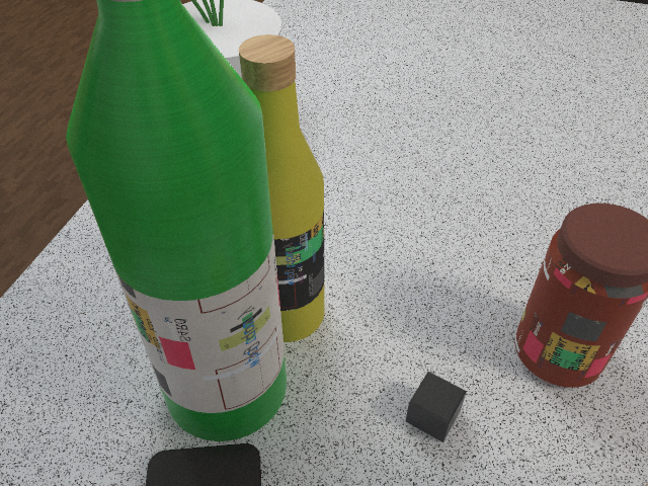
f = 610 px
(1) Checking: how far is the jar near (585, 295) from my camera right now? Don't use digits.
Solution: Thirty-seven centimetres
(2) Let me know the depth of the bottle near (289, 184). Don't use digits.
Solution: Thirty-seven centimetres
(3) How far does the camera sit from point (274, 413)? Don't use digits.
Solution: Forty-three centimetres
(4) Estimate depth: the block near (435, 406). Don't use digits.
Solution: Forty-one centimetres
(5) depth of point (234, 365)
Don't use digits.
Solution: Thirty-six centimetres
